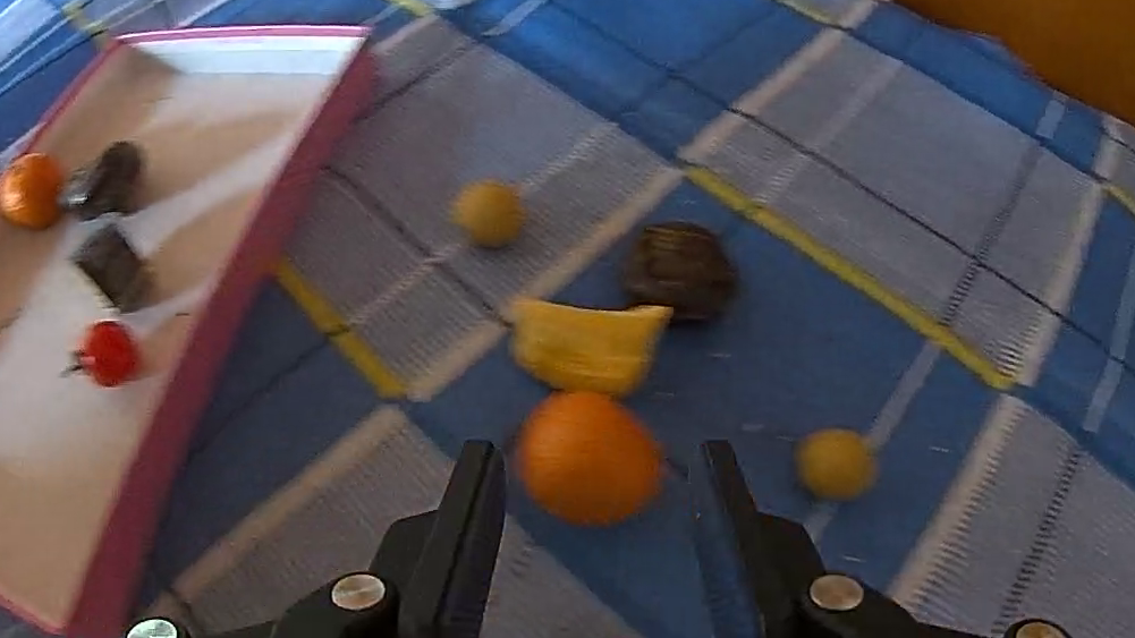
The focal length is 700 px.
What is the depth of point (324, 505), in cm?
21.2
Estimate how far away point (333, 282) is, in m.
0.267
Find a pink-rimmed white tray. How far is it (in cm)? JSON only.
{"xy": [271, 209], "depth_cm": 25.9}
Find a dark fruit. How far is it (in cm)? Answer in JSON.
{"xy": [679, 268], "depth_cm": 24.8}
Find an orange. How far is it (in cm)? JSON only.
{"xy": [591, 458], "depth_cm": 19.3}
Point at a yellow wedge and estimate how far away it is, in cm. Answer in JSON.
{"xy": [589, 347], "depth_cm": 22.5}
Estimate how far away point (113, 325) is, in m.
0.224
